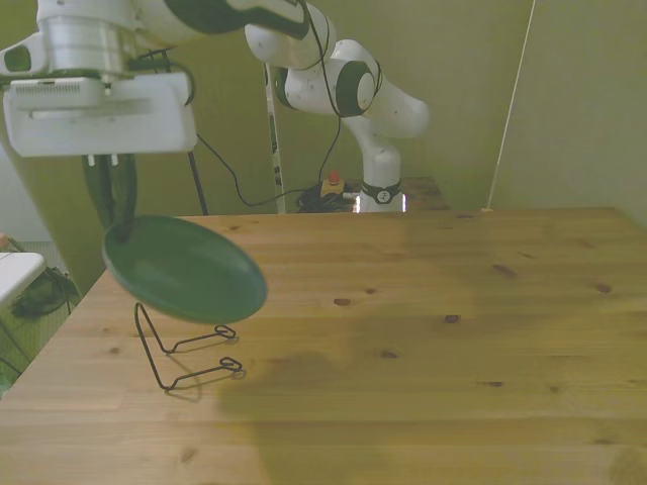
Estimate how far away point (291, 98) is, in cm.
81.0
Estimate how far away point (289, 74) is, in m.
0.784
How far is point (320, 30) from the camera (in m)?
0.668
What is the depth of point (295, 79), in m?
0.777
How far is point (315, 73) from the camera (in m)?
0.745
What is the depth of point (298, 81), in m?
0.775
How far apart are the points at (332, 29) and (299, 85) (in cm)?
11.9
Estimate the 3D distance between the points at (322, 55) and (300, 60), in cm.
5.3
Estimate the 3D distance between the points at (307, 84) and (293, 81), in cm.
3.5
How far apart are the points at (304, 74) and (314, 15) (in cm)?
11.6
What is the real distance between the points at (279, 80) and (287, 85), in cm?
2.0
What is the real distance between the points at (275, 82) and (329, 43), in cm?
15.6
